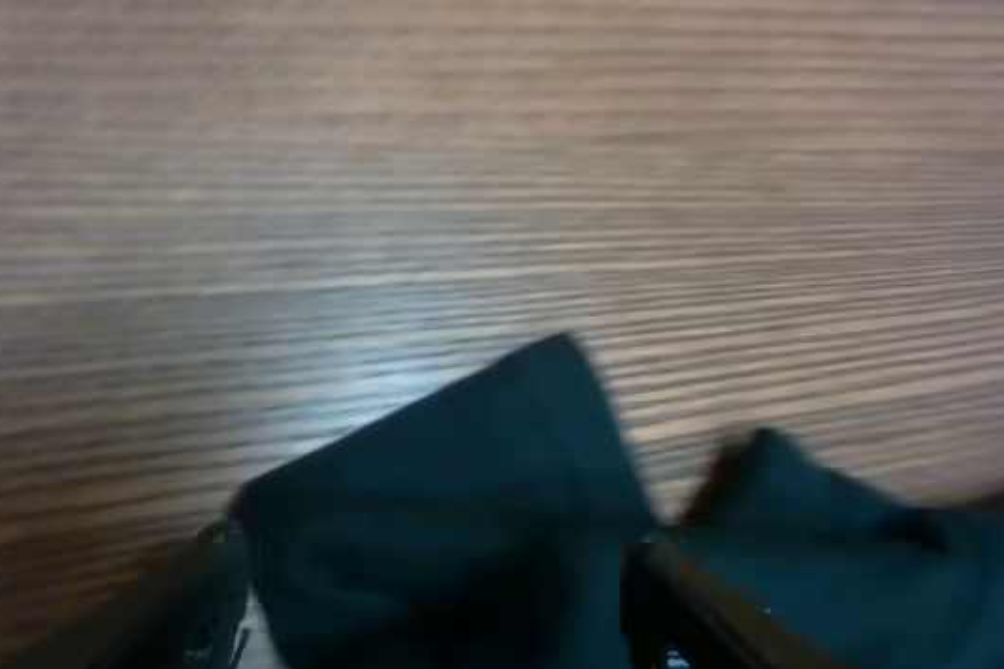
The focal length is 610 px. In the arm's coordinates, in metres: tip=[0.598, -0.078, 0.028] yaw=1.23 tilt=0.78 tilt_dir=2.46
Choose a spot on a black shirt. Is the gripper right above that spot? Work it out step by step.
Black shirt: pixel (468, 481)
Going straight down, the gripper lands at: (390, 546)
Error right in the picture ≈ 0.018 m
Error up in the picture ≈ 0.013 m
Picture right, in the arm's axes = (cos(yaw), sin(yaw)) = (cos(1.23), sin(1.23)) = (0.334, 0.942)
Picture up, in the arm's axes = (-sin(yaw), cos(yaw)) = (-0.942, 0.334)
Move = error right × picture right + error up × picture up = 0.018 × (0.334, 0.942) + 0.013 × (-0.942, 0.334) = (-0.006, 0.021) m
Goal = tip + move = (0.598, -0.078) + (-0.006, 0.021) = (0.592, -0.057) m
Distance to move = √((-0.006)² + 0.021²) = 0.022 m
Lined up (within 0.02 m)? 0.022 ≥ 0.02, so no
